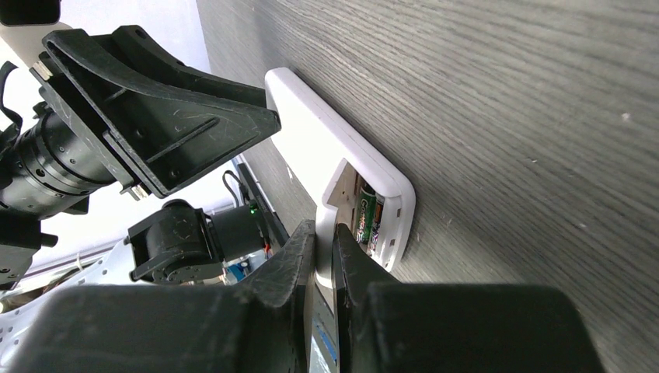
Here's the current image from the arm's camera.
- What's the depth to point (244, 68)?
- 0.322 m
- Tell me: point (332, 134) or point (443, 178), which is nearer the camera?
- point (443, 178)
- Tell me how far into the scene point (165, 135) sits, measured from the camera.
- 0.192 m
